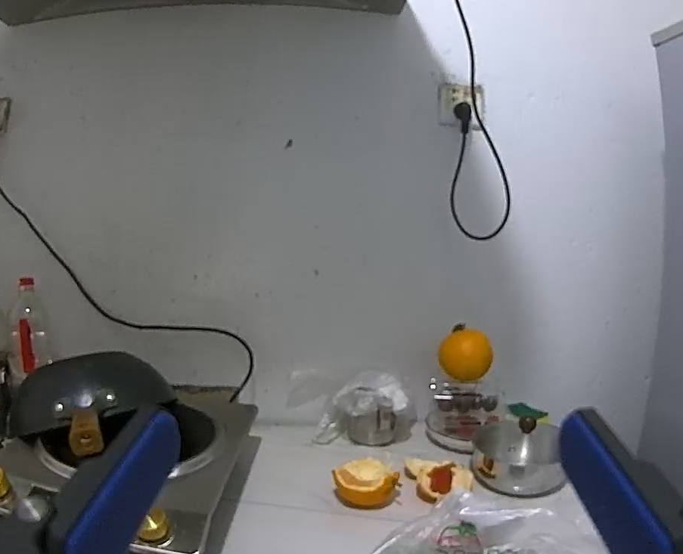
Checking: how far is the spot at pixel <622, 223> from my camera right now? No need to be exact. I'd say 917 millimeters.
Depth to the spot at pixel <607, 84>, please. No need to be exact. 891 millimeters, roughly.
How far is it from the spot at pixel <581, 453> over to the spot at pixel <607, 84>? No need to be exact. Just about 1093 millimeters.
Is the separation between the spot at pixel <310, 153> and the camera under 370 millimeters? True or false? False
